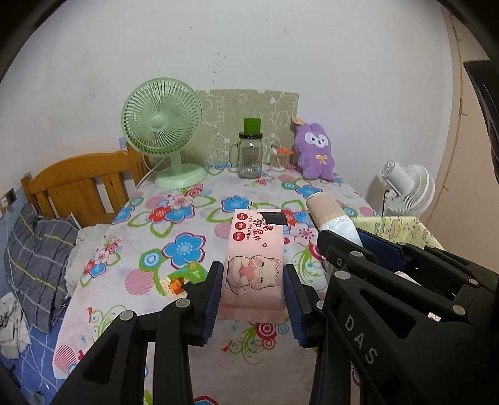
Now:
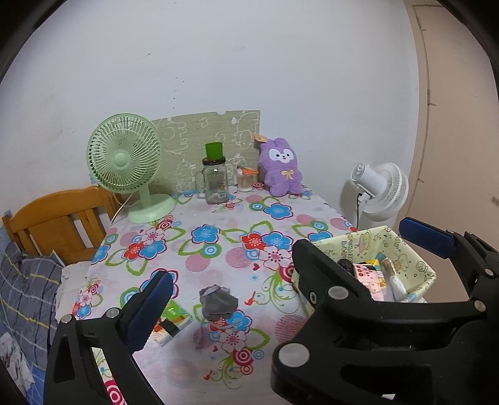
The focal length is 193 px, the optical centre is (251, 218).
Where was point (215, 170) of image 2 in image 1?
[251, 144]
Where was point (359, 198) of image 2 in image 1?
[386, 194]
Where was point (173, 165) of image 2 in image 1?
[207, 137]
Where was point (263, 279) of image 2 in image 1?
[293, 253]
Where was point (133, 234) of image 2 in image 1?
[159, 198]
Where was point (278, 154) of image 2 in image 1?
[313, 138]
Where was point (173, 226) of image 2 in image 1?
[202, 195]
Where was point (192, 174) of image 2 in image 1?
[225, 148]
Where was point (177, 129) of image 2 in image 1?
[215, 102]
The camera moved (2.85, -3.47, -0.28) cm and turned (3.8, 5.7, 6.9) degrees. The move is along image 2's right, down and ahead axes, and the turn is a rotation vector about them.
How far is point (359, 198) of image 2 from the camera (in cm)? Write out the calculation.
In image 1: (386, 194)
Lens distortion: too large to triangulate
Depth ≈ 75.4 cm
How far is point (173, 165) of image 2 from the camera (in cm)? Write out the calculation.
In image 1: (207, 137)
Lens distortion: too large to triangulate
Depth ≈ 63.7 cm
